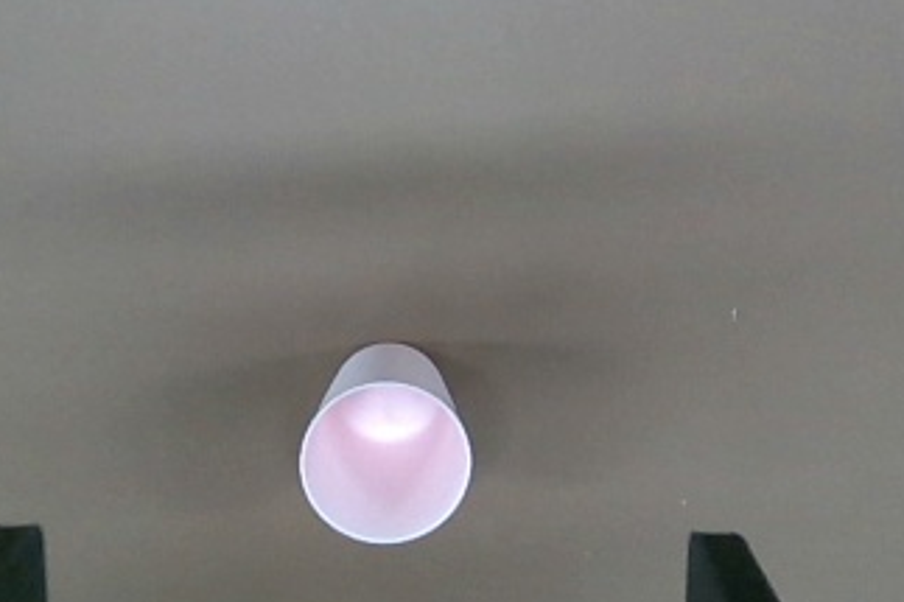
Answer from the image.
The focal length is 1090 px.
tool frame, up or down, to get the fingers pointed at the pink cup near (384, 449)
Shift down.
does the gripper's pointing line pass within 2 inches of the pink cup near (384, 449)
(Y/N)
N
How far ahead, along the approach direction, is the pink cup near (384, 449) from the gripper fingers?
372 millimeters more.
